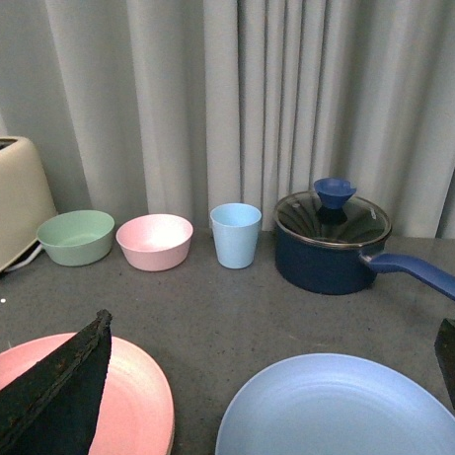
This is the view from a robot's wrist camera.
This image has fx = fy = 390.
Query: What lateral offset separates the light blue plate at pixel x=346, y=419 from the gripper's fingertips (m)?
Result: Probably 0.097 m to the right.
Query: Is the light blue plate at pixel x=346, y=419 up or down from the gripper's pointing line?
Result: You'd move down.
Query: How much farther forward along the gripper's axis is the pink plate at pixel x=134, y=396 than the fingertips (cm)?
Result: Still 18.2 cm.
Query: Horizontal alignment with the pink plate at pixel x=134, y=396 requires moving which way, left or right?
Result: Should be left.
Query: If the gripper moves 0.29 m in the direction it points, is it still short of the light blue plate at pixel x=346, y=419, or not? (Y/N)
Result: N
